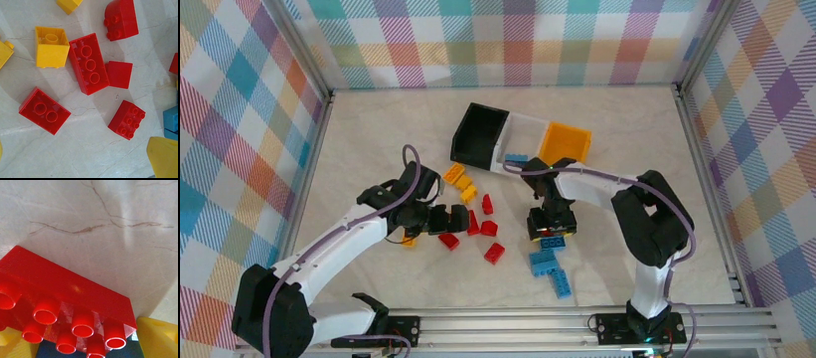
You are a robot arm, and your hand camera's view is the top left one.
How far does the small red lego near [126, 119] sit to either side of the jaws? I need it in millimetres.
Right 73 millimetres
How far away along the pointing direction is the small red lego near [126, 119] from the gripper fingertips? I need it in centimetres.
~9.2 centimetres
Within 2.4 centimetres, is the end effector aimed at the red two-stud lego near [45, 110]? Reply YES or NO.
NO
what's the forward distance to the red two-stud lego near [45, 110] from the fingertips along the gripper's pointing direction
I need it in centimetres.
~6.3 centimetres
